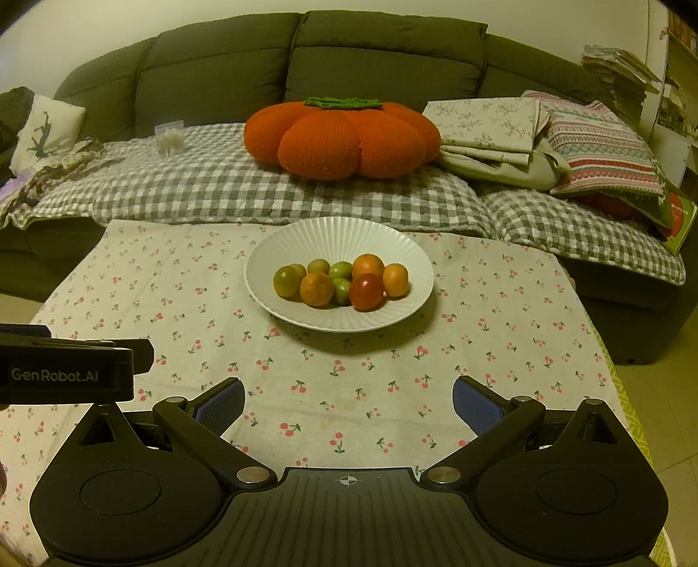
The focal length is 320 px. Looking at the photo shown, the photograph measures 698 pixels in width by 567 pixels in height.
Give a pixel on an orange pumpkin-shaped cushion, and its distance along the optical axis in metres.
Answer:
(342, 137), 0.455 metres

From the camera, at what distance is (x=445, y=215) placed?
0.50 meters

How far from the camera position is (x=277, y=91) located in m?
0.86

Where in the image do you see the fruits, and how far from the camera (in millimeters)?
(342, 281), 364 millimeters

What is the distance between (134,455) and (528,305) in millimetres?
446

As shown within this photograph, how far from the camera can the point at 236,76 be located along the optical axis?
31.88 inches

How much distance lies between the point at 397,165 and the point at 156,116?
3.136ft

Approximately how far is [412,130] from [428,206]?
13.5 cm

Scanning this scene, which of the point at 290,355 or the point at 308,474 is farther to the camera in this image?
the point at 290,355

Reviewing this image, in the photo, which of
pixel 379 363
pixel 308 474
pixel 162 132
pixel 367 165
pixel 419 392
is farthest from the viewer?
pixel 162 132

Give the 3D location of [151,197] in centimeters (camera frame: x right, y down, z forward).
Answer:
(-36.4, -19.1, 49.5)

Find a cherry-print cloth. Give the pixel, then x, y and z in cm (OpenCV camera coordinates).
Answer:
[502,305], at (19.8, 0.5, 39.3)

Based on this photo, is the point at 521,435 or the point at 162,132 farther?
the point at 162,132

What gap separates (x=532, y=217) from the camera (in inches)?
19.95

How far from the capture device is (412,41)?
0.74 metres

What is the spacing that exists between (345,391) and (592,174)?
646 millimetres

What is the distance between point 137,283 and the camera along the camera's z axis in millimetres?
390

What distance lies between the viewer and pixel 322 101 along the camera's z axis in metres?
0.53

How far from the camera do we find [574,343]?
33.9 cm

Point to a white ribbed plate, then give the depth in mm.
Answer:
[340, 235], 443 mm

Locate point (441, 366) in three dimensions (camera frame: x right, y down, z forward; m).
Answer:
(0.093, 0.066, 0.319)
